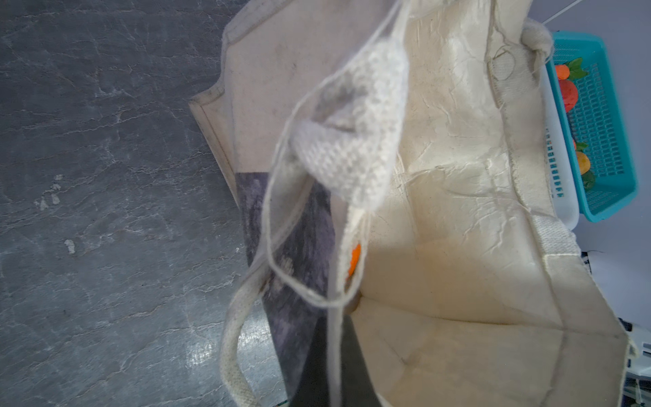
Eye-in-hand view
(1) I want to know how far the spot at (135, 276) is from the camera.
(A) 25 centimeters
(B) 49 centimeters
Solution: A
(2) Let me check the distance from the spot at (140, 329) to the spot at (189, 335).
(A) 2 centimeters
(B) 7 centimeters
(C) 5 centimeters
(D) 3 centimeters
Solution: C
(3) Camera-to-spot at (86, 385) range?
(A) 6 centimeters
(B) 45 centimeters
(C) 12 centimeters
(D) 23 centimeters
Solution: D
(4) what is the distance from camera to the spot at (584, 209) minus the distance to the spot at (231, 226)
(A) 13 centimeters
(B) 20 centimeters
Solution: A
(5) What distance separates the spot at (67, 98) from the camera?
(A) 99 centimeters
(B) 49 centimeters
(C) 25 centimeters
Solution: C
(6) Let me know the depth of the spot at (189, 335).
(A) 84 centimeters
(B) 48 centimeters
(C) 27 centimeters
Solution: C
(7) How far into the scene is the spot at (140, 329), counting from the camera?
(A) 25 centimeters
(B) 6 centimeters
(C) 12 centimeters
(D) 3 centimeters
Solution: A
